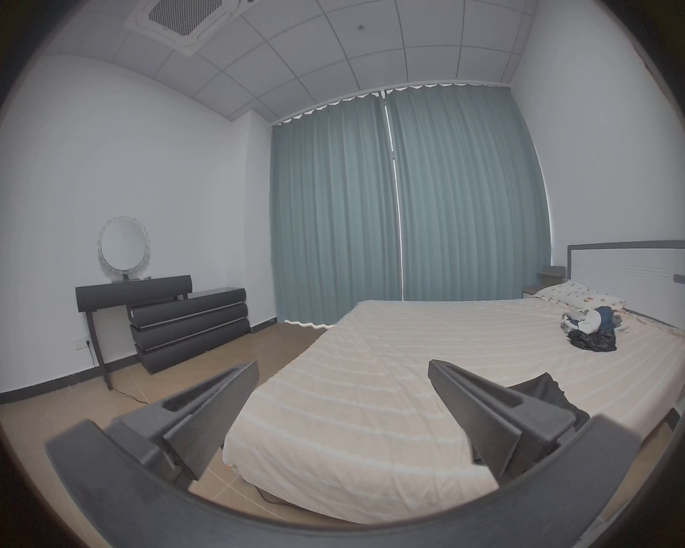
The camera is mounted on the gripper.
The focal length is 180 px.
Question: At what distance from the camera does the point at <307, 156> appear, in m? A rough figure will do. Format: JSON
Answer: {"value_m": 2.09}

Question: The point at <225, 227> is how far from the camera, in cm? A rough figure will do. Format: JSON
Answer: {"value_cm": 201}

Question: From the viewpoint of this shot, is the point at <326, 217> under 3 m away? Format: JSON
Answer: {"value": true}

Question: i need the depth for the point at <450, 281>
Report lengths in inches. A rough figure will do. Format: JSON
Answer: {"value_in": 67}

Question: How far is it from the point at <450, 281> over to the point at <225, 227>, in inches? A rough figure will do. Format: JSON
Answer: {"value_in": 103}

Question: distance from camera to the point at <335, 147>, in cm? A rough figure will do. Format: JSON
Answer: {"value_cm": 196}

